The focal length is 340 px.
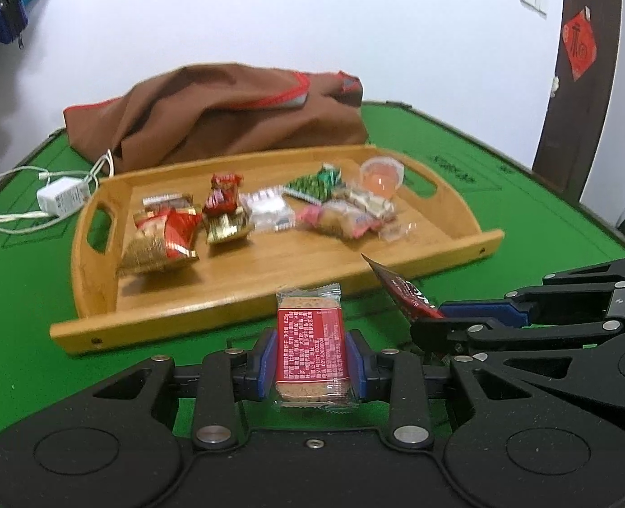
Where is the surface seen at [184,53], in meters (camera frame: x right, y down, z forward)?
(-0.323, -0.506, 0.697)

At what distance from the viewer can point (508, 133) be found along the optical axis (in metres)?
1.13

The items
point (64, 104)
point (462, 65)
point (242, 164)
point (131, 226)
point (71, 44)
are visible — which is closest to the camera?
point (131, 226)

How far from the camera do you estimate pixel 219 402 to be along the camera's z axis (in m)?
0.07

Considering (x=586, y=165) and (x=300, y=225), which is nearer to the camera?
(x=300, y=225)

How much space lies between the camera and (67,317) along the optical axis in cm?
21.1

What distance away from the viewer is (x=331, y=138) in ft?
1.49

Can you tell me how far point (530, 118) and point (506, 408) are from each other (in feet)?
4.93

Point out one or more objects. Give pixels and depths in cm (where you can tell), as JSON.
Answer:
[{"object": "wooden tray", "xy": [235, 305], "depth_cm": 20.9}, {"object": "table", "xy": [10, 314]}, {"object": "pink jelly cup", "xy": [382, 177], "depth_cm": 34.9}, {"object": "brown cloth bag", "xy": [226, 110], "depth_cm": 38.9}, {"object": "clear white-printed packet", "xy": [269, 210]}, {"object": "green packet", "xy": [314, 186], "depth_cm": 34.5}]

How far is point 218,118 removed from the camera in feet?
1.28

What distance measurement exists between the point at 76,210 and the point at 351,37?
817 mm

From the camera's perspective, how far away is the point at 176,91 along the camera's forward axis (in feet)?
1.27

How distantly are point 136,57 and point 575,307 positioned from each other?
0.94 meters

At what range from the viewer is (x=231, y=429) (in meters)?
0.06

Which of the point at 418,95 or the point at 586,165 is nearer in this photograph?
the point at 418,95

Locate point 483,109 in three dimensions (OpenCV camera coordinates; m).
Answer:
(0.627, -0.533, 1.039)

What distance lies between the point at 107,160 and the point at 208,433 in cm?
47.4

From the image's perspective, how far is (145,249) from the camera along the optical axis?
218mm
